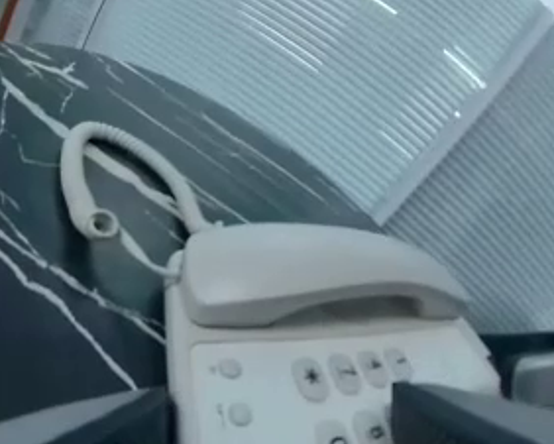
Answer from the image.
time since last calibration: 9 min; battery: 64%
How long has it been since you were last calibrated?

9 minutes.

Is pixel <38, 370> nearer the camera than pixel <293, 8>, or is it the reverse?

pixel <38, 370>

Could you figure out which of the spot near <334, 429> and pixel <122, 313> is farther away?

pixel <122, 313>

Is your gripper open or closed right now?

It's open.

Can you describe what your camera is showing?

A white corded telephone with a coiled cord sits on a dark, white-veined marble-look tabletop, with light-coloured blinds behind it.

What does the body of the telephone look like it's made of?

Plastic.

